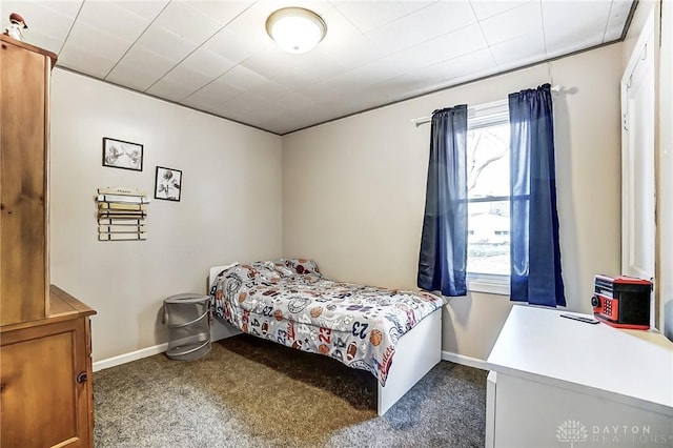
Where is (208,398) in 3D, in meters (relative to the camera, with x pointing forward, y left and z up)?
(2.17, 0.90, -1.22)

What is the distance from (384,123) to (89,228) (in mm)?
2847

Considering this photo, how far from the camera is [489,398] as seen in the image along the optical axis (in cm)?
107

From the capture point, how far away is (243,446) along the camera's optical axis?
1.69 m

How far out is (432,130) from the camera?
9.18 feet

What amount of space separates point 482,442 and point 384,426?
54 cm

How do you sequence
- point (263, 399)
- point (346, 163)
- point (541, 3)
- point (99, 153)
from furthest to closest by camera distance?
point (346, 163), point (99, 153), point (263, 399), point (541, 3)

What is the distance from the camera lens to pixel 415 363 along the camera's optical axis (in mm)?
2354

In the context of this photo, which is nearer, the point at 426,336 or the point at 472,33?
the point at 472,33

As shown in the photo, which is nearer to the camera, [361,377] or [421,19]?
[421,19]

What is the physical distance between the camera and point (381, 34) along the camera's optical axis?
2031 mm

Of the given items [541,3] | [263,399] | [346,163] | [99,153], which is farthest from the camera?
[346,163]

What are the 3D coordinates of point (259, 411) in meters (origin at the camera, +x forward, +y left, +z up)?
(2.01, 0.50, -1.22)

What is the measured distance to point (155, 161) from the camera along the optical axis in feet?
9.77

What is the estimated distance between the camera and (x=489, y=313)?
2592 millimetres

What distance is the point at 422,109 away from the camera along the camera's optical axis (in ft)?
9.71

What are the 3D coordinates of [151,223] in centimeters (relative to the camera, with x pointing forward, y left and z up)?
(294, 175, 0)

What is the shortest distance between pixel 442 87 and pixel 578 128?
1123 mm

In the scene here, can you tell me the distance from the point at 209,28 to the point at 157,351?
2.80 m

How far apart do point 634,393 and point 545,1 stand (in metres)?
1.97

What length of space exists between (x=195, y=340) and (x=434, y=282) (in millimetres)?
2351

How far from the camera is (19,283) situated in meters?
1.23

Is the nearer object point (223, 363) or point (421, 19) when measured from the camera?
point (421, 19)
